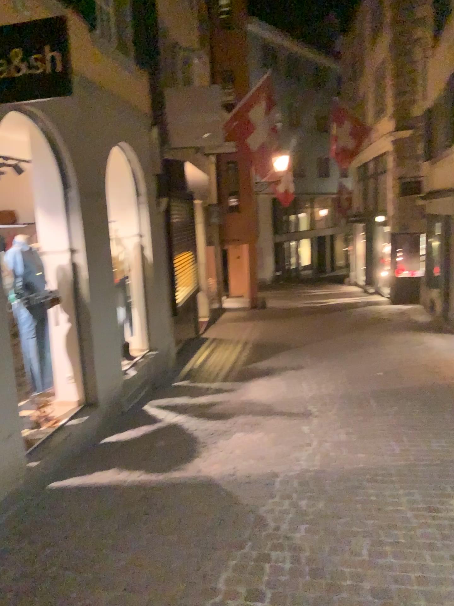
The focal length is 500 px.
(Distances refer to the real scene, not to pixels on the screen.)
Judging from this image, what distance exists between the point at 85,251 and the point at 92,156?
906 millimetres

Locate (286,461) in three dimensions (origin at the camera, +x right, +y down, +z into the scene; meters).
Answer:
(0.47, 1.30, 3.98)

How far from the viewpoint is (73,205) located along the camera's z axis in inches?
178

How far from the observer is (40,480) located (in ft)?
12.2

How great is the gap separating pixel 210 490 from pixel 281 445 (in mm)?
974

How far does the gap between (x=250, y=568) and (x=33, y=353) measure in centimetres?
243

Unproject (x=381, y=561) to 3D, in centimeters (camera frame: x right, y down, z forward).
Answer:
(82, 140, 268)

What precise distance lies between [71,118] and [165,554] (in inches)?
141

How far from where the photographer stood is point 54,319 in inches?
174

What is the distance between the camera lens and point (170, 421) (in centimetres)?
496

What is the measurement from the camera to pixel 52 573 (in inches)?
104

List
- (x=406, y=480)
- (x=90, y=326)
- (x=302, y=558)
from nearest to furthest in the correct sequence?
1. (x=302, y=558)
2. (x=406, y=480)
3. (x=90, y=326)

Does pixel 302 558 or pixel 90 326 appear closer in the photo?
pixel 302 558

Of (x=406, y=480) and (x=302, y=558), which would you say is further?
(x=406, y=480)

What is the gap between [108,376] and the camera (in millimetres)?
4961

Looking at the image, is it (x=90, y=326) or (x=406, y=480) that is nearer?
(x=406, y=480)

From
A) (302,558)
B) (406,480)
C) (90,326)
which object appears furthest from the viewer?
(90,326)

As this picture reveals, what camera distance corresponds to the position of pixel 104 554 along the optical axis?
2.81 m

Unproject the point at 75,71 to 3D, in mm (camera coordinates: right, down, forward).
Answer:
(-1397, -2092, 4691)

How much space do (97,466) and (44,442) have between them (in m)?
0.45

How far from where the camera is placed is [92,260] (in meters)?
4.71

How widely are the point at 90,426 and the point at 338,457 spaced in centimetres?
223

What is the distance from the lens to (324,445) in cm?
429
